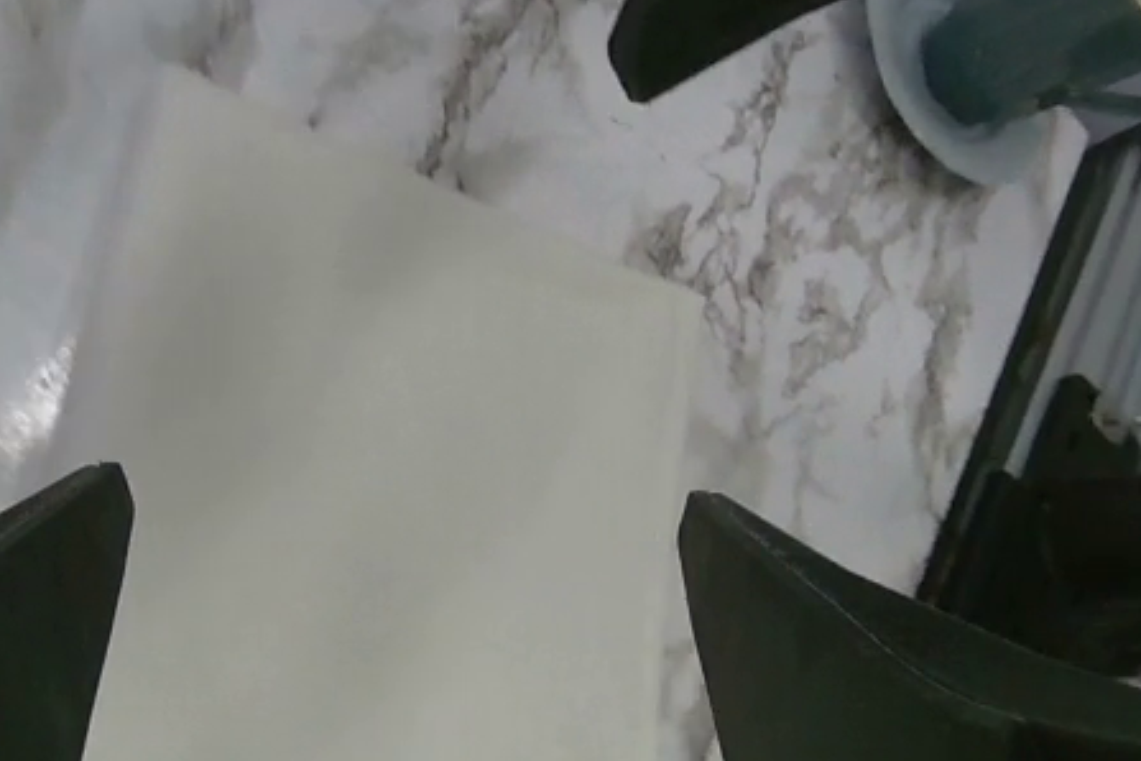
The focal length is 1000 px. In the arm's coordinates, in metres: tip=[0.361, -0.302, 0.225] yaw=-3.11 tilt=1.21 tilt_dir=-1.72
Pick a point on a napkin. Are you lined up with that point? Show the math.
Napkin: at (386, 409)
Going straight down, the gripper lands at: (154, 610)
Offset right in the image ≈ 0.077 m
Offset up in the image ≈ 0.076 m
Image right, in the arm's axes = (cos(yaw), sin(yaw)) = (cos(-3.11), sin(-3.11)) = (-1.000, -0.032)
Image up, in the arm's axes = (-sin(yaw), cos(yaw)) = (0.032, -1.000)
Move = offset right × image right + offset up × image up = 0.077 × (-1.000, -0.032) + 0.076 × (0.032, -1.000) = (-0.075, -0.078) m
Goal = tip + move = (0.361, -0.302) + (-0.075, -0.078) = (0.286, -0.380) m
Length of the move = √((-0.075)² + (-0.078)²) = 0.108 m
Lined up (within 0.02 m)? 0.108 ≥ 0.02, so no
